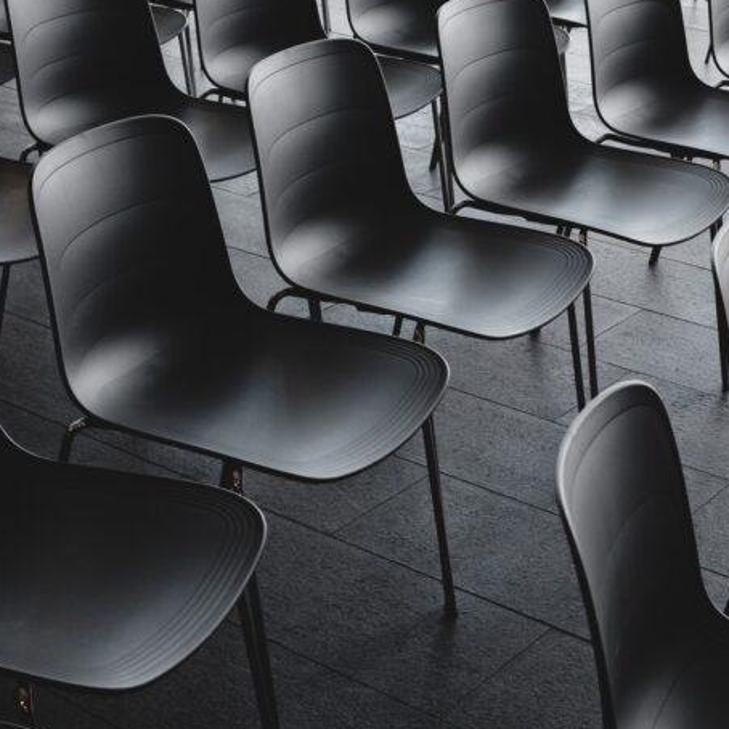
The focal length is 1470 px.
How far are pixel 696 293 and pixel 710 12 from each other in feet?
3.14

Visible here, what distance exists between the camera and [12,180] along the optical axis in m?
3.67

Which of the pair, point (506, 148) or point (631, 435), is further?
point (506, 148)

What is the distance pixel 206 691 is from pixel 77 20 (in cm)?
203

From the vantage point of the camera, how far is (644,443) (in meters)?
2.01

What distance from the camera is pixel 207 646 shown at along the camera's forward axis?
2.93 m

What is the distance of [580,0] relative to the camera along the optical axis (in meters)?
5.17

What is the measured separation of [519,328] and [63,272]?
0.92m

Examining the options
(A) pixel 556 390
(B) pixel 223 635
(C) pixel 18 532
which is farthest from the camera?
(A) pixel 556 390

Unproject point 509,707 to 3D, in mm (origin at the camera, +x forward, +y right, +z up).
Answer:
(2744, 270, -637)

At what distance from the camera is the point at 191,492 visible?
2455mm

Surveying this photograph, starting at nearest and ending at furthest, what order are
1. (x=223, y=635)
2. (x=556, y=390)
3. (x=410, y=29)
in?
(x=223, y=635) < (x=556, y=390) < (x=410, y=29)

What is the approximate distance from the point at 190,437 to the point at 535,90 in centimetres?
166

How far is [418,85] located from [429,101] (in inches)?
4.4

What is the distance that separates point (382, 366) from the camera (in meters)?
2.86

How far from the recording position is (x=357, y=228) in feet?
11.3

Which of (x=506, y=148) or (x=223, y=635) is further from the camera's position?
(x=506, y=148)

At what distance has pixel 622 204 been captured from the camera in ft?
11.8

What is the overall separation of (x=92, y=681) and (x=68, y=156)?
3.62 ft

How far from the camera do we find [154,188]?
292 cm

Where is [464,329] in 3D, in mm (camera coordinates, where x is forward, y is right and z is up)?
(3019, 206, 71)

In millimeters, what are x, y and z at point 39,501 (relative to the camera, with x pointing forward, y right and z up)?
(2474, -539, -227)

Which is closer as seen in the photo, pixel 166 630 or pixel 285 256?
pixel 166 630
